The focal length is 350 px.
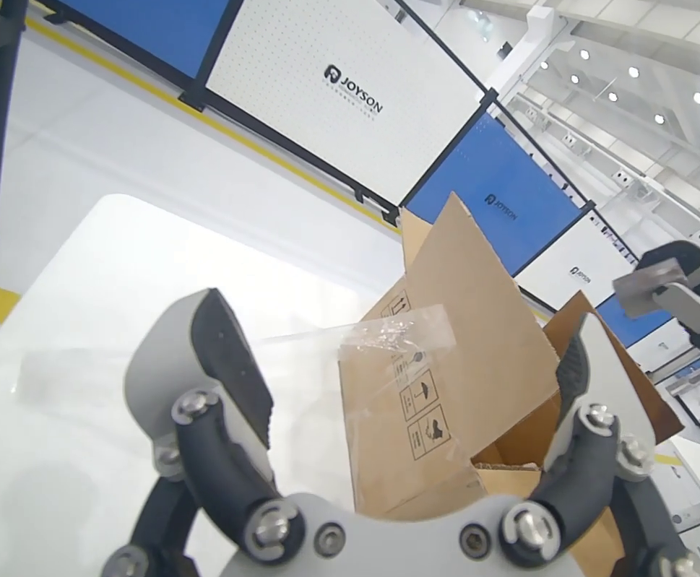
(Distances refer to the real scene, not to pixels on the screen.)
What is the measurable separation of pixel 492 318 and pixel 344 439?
0.252 m

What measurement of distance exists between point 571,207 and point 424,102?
5.441ft

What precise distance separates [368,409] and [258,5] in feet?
7.414

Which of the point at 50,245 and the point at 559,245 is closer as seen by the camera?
the point at 50,245

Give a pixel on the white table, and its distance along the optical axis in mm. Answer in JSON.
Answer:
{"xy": [111, 262], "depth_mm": 402}

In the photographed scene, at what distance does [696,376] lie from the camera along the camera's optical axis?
462.8cm

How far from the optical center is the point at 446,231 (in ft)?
1.061

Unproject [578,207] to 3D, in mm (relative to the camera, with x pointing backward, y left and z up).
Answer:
(-2823, -2025, 732)

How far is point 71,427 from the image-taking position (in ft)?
0.925

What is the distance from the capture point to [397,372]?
1.121 ft

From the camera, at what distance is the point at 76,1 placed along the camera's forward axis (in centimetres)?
176.5

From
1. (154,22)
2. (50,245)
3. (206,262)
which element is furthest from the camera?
(154,22)

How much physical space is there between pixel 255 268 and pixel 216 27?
202.0 cm

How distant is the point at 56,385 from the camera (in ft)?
0.971

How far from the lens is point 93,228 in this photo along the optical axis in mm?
417

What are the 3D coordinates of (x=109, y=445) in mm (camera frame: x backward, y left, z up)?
(-288, 190, -124)

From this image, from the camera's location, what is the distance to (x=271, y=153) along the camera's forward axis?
7.593 feet

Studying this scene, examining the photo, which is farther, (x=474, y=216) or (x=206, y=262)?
(x=474, y=216)
